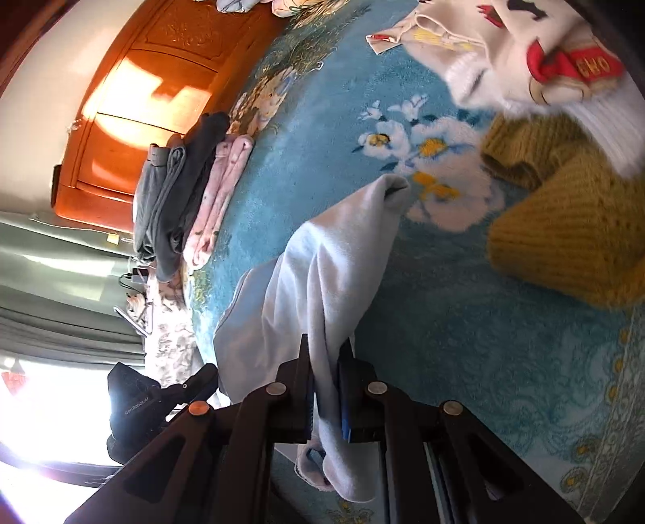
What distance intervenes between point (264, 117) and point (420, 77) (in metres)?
0.389

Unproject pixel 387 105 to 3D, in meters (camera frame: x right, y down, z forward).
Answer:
(0.072, -0.194, 0.221)

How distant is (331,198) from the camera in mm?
266

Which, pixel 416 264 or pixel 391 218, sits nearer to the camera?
pixel 391 218

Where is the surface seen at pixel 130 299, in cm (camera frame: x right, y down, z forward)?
(-96.3, 10.9, 95.4)

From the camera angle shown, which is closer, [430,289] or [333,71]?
[430,289]

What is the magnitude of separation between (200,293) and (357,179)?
471mm

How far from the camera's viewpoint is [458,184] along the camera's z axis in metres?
0.161

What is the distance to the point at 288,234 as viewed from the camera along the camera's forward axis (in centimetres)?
31.5

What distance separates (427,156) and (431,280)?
109 mm

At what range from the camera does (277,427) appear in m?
0.066

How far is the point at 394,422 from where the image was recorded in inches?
2.40

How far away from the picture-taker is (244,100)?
59.2cm

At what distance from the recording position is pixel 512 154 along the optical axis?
103 millimetres

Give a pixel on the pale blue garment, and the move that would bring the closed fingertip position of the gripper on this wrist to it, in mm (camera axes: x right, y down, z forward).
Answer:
(322, 258), offset (-1, -46, -14)

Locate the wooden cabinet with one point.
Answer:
[133, 121]

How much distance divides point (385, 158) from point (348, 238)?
15.6cm

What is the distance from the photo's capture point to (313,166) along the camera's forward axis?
30.2 cm

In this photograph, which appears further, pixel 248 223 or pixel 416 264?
pixel 248 223
